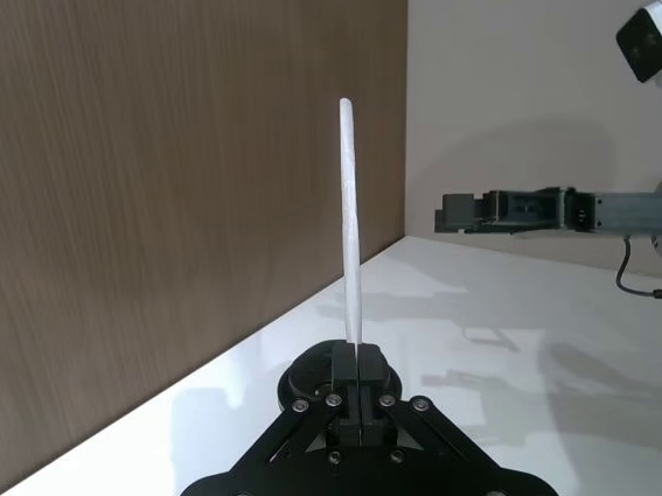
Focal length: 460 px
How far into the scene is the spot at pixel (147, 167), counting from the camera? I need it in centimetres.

43.0 cm or so.

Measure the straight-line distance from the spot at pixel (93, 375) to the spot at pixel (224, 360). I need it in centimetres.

It's about 15.0 cm.

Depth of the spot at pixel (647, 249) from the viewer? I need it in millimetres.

That's 714 mm.

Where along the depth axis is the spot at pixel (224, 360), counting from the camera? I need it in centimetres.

It's 53.7 cm away.

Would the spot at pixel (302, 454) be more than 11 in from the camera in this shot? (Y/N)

N

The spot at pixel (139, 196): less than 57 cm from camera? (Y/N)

Y

